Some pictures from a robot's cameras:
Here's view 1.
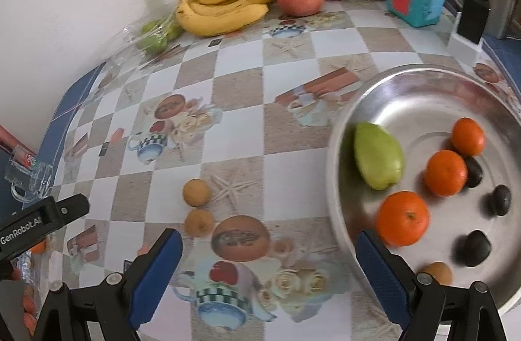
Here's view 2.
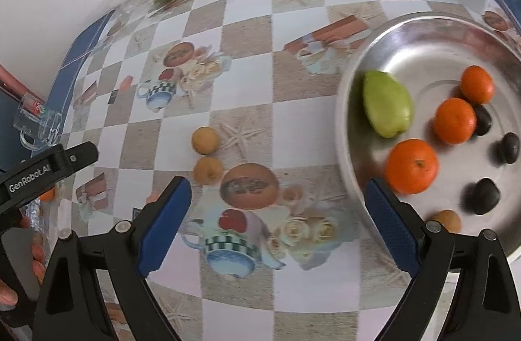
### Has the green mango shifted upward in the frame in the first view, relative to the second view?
No

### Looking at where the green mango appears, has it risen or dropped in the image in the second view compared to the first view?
Risen

